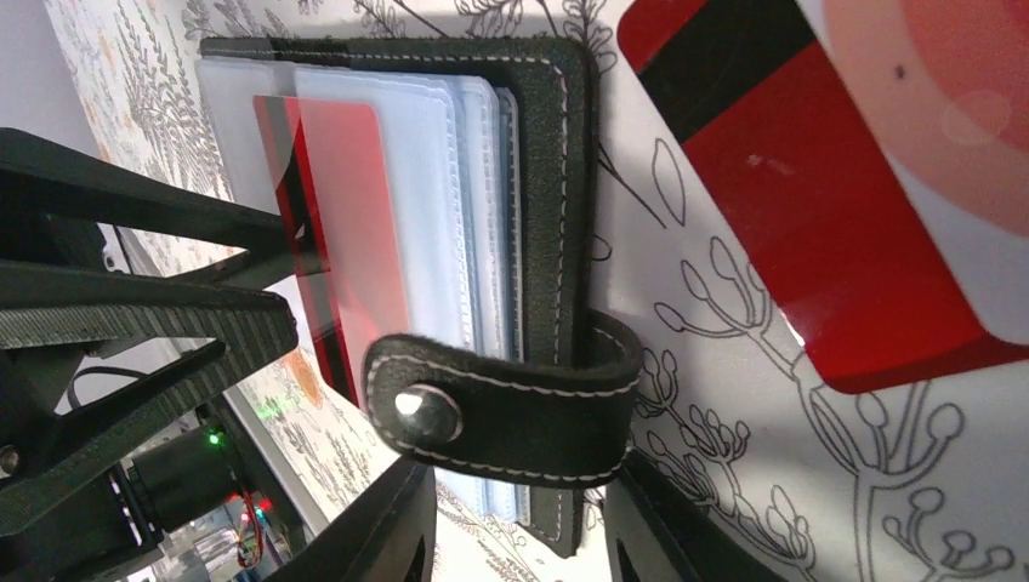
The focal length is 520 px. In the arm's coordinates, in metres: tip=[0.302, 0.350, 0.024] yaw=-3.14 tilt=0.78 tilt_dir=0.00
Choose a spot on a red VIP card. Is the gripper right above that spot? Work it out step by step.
Red VIP card: at (727, 57)
Where the gripper would land: (575, 445)
Error right in the image ≈ 0.023 m
Error up in the image ≈ 0.071 m
Image right, in the arm's axes = (cos(yaw), sin(yaw)) = (cos(-3.14), sin(-3.14)) = (-1.000, -0.002)
Image up, in the arm's axes = (-sin(yaw), cos(yaw)) = (0.002, -1.000)
Move = error right × image right + error up × image up = 0.023 × (-1.000, -0.002) + 0.071 × (0.002, -1.000) = (-0.023, -0.071) m
Target = tip + move = (0.302, 0.350) + (-0.023, -0.071) = (0.279, 0.279) m
Distance to move = √((-0.023)² + (-0.071)²) = 0.075 m
Lined up (within 0.02 m)? 0.075 ≥ 0.02, so no
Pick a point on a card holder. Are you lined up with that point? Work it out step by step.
Card holder: at (512, 421)
Where the gripper would land: (575, 445)
Error right in the image ≈ 0.010 m, after correcting for the viewing angle (in raw pixels, the point is left of the landing spot)
Error up in the image ≈ 0.026 m
Image right, in the arm's axes = (cos(yaw), sin(yaw)) = (cos(-3.14), sin(-3.14)) = (-1.000, -0.002)
Image up, in the arm's axes = (-sin(yaw), cos(yaw)) = (0.002, -1.000)
Move = error right × image right + error up × image up = 0.010 × (-1.000, -0.002) + 0.026 × (0.002, -1.000) = (-0.010, -0.026) m
Target = tip + move = (0.302, 0.350) + (-0.010, -0.026) = (0.292, 0.324) m
Distance to move = √((-0.010)² + (-0.026)²) = 0.028 m
Lined up (within 0.02 m)? 0.028 ≥ 0.02, so no
